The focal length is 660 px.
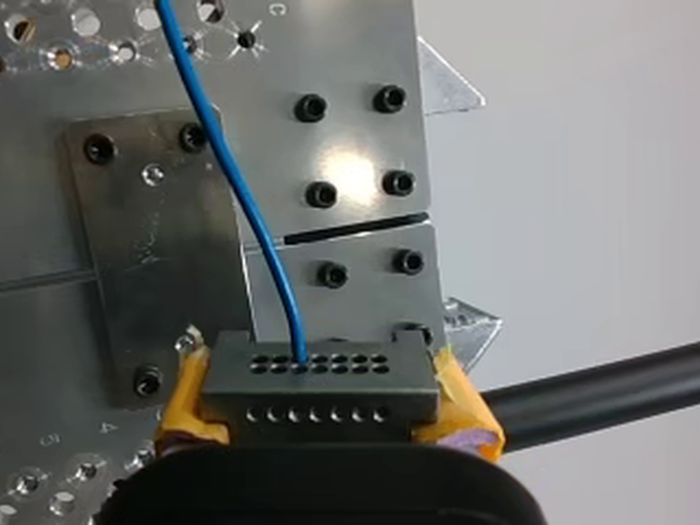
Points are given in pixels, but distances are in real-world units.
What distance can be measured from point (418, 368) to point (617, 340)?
0.25 m

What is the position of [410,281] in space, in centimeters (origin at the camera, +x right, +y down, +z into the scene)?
(2.3, 0.7, 25.3)

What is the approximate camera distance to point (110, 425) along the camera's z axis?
227 mm

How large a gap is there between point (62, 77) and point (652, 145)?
0.833 feet

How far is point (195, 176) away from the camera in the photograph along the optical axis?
0.22 meters

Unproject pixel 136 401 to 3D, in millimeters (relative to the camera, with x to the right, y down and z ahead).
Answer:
(-75, 49, 227)

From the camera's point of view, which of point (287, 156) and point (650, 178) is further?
point (650, 178)

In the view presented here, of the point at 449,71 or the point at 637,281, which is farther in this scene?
the point at 637,281

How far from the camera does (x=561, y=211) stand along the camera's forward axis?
306mm

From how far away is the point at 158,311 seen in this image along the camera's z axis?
0.22 m

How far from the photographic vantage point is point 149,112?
216 mm

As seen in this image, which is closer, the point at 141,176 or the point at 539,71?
the point at 141,176

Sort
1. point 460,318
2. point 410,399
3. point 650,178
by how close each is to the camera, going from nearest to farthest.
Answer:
point 410,399 → point 460,318 → point 650,178

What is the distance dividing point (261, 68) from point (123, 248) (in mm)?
77

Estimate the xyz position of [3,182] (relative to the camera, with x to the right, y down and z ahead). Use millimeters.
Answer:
(-111, -26, 207)

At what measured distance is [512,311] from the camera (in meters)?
0.31

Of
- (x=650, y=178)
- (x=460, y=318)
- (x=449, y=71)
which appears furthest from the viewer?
(x=650, y=178)

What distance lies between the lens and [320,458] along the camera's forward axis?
0.08 meters

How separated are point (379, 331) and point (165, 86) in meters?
0.12

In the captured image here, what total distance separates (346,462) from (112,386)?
0.17 m

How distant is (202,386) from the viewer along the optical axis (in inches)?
4.55

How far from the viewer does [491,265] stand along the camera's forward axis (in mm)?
302
